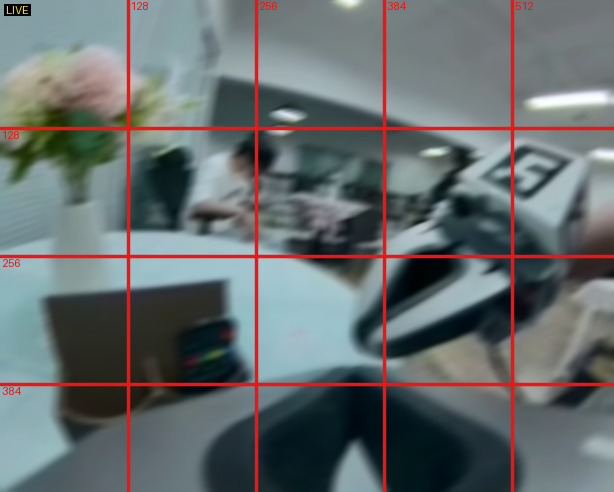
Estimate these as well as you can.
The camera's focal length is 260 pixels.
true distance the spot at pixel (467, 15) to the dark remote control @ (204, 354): 4.23 m
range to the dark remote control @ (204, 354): 0.20 m
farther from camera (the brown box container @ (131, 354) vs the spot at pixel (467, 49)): the spot at pixel (467, 49)
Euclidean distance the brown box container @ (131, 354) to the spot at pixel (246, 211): 1.20 m
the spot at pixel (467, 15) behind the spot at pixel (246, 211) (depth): 0.90 m
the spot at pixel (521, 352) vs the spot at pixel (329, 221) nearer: the spot at pixel (521, 352)
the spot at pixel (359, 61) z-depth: 3.08 m
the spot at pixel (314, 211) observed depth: 3.20 m
